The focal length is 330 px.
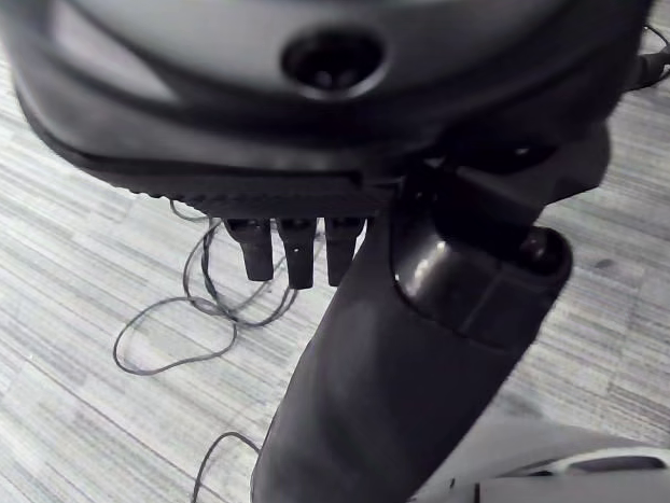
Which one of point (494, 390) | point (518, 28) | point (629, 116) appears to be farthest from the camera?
point (629, 116)

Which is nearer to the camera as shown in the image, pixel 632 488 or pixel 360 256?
pixel 360 256

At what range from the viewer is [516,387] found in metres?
0.533

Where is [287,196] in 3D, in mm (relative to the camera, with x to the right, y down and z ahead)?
(-12, -13, 80)

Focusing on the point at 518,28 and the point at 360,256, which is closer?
the point at 518,28

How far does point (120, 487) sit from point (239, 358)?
1.002 ft

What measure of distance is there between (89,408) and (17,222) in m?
0.534

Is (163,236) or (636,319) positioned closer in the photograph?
(636,319)

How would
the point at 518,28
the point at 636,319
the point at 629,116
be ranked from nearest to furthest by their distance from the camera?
1. the point at 518,28
2. the point at 636,319
3. the point at 629,116

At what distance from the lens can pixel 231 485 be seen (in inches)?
22.23

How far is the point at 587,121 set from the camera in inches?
2.13

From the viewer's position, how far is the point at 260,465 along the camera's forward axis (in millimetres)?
145

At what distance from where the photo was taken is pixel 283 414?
111 mm

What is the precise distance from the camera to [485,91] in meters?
0.047

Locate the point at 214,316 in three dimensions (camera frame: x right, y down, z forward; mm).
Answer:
(-246, 133, 673)

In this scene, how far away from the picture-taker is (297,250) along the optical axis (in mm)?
169

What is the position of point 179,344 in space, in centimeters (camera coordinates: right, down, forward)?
(-31.4, 18.8, 66.4)

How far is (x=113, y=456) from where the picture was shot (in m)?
0.607

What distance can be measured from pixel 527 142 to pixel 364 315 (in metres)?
0.044

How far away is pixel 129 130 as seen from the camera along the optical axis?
5.4 centimetres

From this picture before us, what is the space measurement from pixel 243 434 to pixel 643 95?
1.012 m

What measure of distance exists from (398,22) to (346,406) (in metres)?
0.076

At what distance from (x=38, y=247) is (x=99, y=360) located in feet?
1.155
